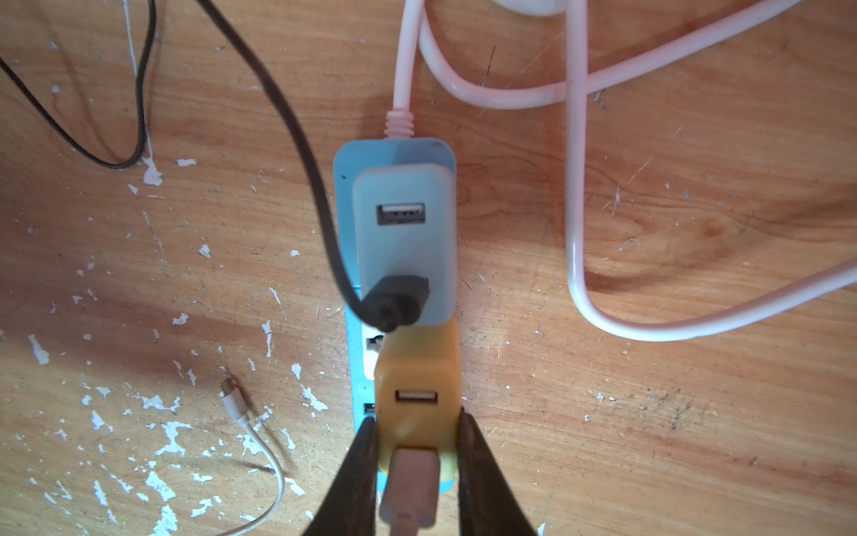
Which horizontal and vertical shift centers the end effector on the yellow adapter at (418, 369), in cm? Leave out the unit. Use signs: + is right and down.
[-0.1, -2.6]
